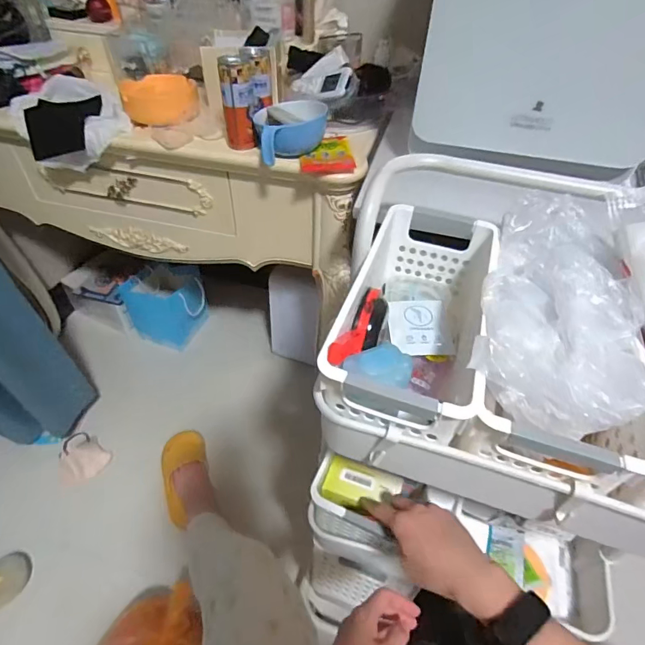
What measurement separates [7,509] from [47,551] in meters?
0.150

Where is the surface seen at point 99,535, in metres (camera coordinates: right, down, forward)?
(-0.518, 0.494, 0.992)

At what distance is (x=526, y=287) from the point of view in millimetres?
391

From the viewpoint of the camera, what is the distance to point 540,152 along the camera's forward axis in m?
0.628

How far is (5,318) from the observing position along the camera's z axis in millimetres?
961

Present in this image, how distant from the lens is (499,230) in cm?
48.2

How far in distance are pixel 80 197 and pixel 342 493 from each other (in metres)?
0.820

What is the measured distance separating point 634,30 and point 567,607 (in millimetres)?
731

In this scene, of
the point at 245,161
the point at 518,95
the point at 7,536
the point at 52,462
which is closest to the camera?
the point at 518,95

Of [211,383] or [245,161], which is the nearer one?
[245,161]

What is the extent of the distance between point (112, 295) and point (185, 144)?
0.720 metres

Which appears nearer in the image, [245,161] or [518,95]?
[518,95]

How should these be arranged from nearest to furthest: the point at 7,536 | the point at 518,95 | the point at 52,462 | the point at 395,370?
the point at 395,370 < the point at 518,95 < the point at 7,536 < the point at 52,462

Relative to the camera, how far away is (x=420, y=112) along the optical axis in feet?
2.057

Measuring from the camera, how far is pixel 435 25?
21.95 inches

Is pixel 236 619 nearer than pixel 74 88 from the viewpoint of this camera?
Yes

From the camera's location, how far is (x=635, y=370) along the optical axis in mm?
319

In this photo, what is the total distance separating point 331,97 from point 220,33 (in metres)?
0.292

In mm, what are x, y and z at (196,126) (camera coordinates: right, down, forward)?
(-230, -359, 780)

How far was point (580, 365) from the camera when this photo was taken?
0.323 m

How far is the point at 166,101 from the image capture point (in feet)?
2.697

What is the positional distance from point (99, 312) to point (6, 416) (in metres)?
0.433

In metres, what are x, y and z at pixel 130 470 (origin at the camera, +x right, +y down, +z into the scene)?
(-0.493, 0.379, 1.094)
